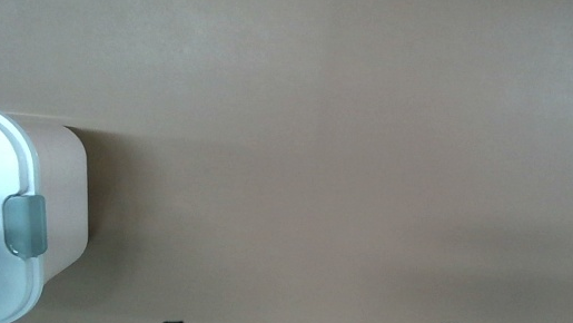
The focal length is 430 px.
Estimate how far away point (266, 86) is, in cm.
56.5
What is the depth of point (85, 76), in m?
0.563
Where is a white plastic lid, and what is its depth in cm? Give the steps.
Location: (15, 204)
Opposite edges: (16, 124), (16, 319)
Apparent size = 319 - 124 = 195 px
Actual size ≈ 21.0 cm
Distance = focal length * actual size / apparent size = 430 * 21.0 / 195 = 46.3 cm
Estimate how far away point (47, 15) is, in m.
0.550
